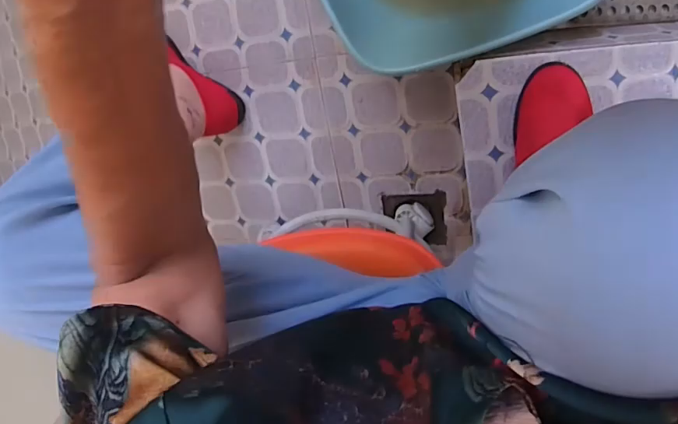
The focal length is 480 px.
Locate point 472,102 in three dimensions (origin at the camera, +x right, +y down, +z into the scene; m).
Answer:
(0.147, -0.120, 0.506)

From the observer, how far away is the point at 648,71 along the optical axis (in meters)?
0.432

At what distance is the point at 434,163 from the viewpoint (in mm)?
678

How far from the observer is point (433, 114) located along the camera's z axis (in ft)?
2.103

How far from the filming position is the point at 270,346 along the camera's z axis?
0.249 m

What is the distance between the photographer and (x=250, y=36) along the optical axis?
2.116ft

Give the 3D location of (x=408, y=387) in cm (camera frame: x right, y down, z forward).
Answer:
(3.6, 9.7, 24.9)

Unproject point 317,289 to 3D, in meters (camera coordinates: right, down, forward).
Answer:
(-0.021, 0.073, 0.446)

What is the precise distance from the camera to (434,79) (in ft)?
2.026

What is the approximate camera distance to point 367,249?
21.53 inches

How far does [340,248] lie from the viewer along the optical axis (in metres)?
0.549

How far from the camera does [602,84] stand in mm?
457
